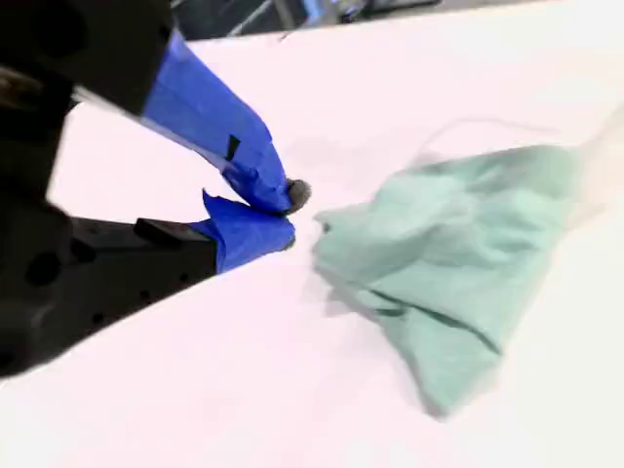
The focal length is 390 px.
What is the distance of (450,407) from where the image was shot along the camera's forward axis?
0.558ft

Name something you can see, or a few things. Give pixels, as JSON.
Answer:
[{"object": "white desk", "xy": [195, 390]}]
